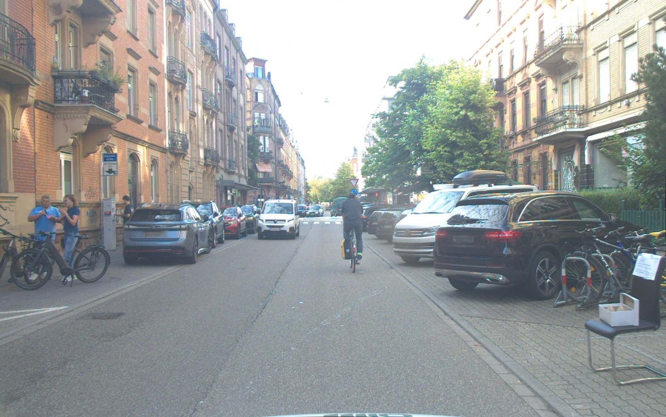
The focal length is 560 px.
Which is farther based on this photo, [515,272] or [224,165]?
[224,165]

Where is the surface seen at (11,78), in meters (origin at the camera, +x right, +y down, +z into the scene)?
(-7.75, -2.85, 13.26)

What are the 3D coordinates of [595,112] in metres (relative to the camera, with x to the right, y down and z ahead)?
(11.38, -3.89, 24.77)

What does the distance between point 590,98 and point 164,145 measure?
2030cm

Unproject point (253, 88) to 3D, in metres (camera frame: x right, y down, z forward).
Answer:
(-11.94, -15.64, 78.85)

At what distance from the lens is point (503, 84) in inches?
1456

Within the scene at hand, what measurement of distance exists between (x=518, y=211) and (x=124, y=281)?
7.78 m

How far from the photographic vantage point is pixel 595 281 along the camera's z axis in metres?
8.09

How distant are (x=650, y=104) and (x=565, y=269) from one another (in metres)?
7.21

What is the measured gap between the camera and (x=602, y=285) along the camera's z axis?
308 inches

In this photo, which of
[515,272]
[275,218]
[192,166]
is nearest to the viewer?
[515,272]

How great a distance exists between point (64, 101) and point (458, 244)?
13.1 meters

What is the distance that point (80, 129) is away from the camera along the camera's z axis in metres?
16.3

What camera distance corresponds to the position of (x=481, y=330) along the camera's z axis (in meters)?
6.88

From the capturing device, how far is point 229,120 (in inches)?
1867

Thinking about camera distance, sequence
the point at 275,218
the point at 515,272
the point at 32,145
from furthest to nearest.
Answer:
the point at 275,218 → the point at 32,145 → the point at 515,272

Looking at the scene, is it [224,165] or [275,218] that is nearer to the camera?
[275,218]

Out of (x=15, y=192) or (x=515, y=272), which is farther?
(x=15, y=192)

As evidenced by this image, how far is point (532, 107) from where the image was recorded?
106 feet

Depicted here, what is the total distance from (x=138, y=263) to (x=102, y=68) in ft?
31.5

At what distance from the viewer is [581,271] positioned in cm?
821

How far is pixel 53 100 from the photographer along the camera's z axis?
1611 centimetres

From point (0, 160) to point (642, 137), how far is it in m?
16.9
